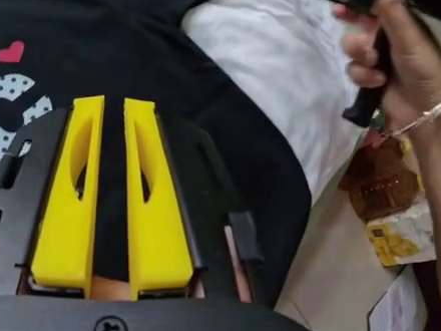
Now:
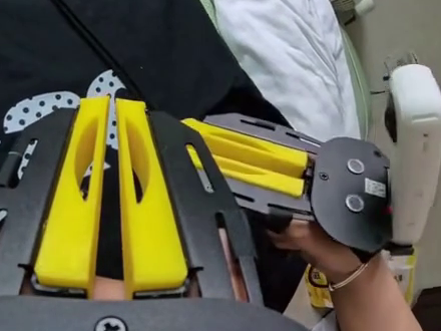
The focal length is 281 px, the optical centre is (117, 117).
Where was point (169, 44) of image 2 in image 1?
[54, 35]
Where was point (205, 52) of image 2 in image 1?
[100, 29]
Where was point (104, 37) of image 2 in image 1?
out of view
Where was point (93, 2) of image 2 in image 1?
out of view
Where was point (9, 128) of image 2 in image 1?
out of view
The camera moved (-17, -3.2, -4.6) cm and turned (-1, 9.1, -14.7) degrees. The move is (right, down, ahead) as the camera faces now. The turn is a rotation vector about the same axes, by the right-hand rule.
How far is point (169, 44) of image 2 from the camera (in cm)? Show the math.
Same point in image 1: (54, 35)
Lens distortion: small
With the camera's turn undone = (54, 35) rotated by (1, -9.1, 14.7) degrees = (30, 6)
Parallax in x = 30 - 169 = -139 px
Pixels from centre = 30 - 117 = -87 px
Depth = (focal length * move right - pixels from centre * move ahead) / parallax = (281 * (-17) - (-87) * (-4.6)) / (-139) = (-4777 - 400.2) / (-139) = -5177.2 / (-139) = 37.2 cm
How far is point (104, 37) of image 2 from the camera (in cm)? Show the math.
Same point in image 1: out of view, so can't triangulate
Estimated depth: about 32.4 cm
